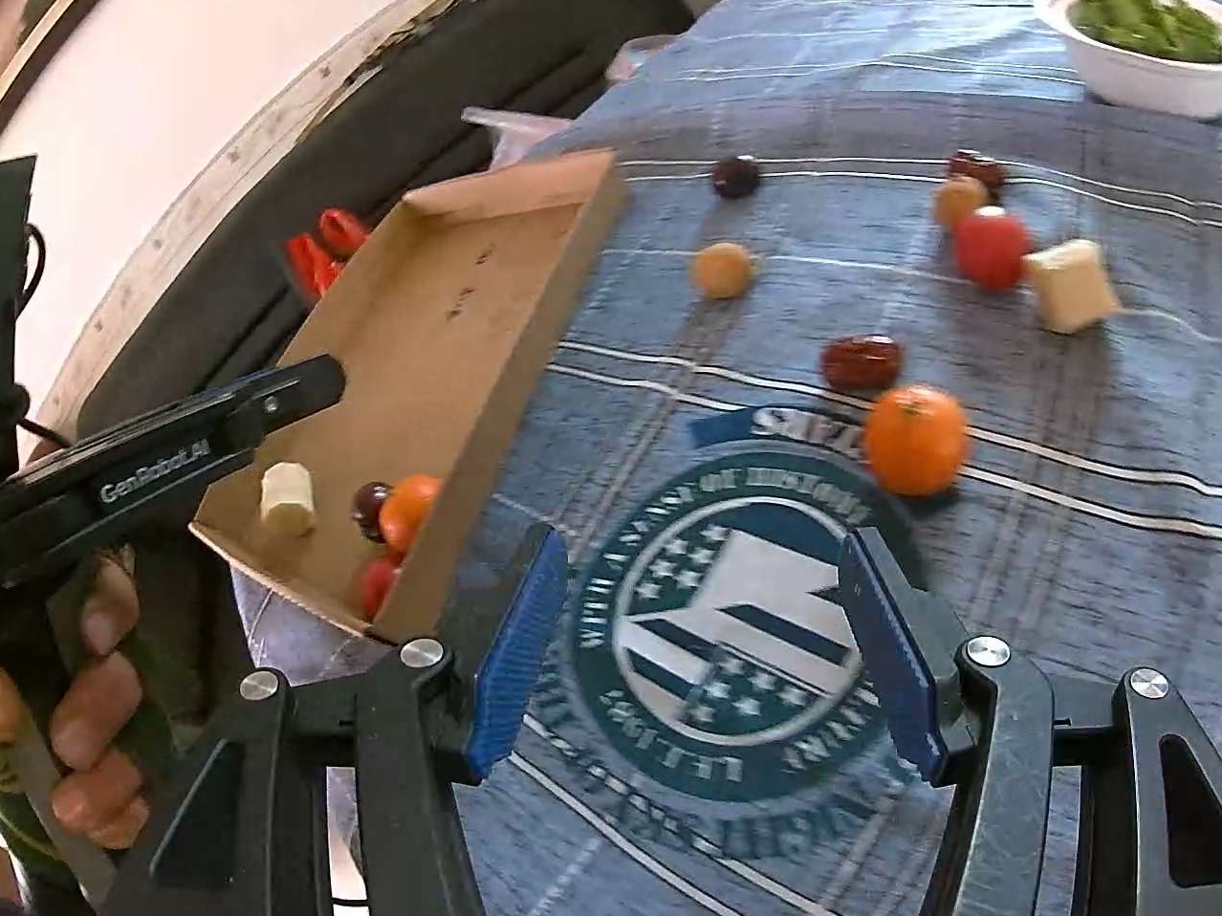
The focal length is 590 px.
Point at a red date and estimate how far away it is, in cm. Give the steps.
Pixel: (862, 361)
Edges: (820, 362), (902, 362)
Size in pixels = 902 - 820 = 82 px
True size ≈ 3.0 cm
Depth = focal length * true size / size in pixels = 590 * 3.0 / 82 = 21.6 cm
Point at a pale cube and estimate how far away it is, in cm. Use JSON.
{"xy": [1070, 285], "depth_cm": 17.3}
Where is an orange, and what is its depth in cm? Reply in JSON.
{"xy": [915, 441], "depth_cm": 16.3}
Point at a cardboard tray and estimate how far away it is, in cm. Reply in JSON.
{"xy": [453, 321], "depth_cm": 33.7}
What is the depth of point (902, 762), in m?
0.13
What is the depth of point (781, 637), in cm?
16.6
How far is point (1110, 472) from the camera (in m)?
0.15
